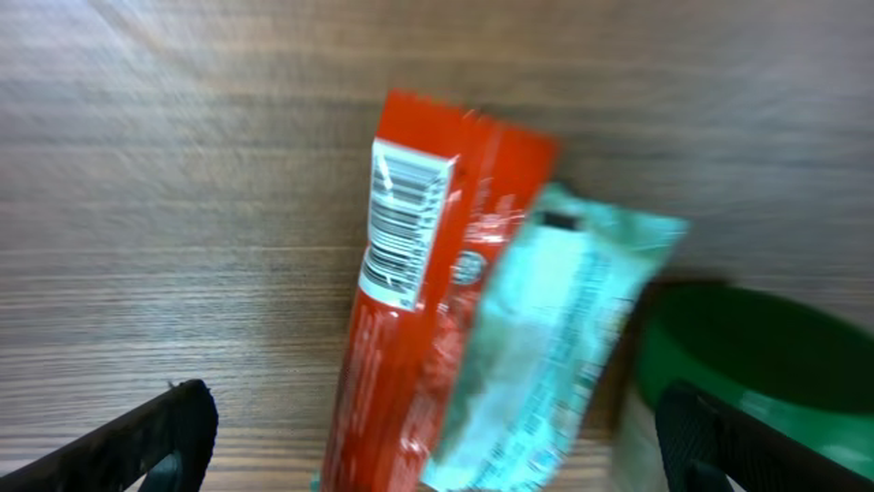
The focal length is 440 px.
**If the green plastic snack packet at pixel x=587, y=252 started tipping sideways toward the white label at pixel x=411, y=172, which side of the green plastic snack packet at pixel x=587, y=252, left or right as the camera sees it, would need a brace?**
left

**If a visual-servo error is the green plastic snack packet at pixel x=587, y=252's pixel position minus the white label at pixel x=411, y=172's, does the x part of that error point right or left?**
right

